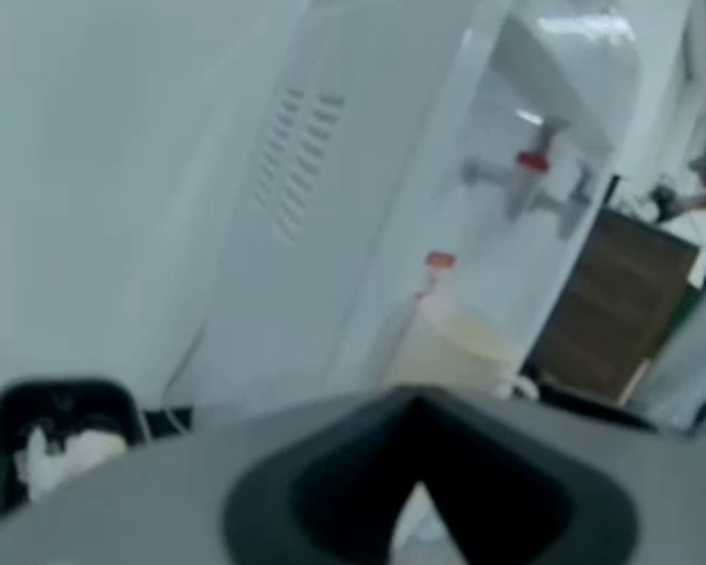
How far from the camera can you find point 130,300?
1.448 ft

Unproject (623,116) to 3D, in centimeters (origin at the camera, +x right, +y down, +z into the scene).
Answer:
(26.7, -15.8, 24.8)

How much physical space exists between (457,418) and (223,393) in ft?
1.339

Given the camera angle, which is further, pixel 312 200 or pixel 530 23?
pixel 312 200

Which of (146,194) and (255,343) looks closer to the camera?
(255,343)

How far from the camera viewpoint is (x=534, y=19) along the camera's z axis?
142mm

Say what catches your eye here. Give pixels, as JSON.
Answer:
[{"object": "cup", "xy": [459, 350]}]

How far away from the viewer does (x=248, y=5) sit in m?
0.320

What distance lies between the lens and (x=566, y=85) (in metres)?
0.184

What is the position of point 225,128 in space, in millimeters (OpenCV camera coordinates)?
(-162, -183, 390)

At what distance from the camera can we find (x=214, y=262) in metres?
0.475

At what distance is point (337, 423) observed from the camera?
0.311 ft

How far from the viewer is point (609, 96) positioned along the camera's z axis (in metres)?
0.217

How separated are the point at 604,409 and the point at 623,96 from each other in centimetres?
28.2

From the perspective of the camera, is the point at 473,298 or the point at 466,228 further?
the point at 473,298

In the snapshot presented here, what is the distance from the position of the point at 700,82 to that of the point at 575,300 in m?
3.258

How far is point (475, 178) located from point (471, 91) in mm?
98

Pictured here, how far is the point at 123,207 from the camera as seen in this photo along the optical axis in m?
0.380
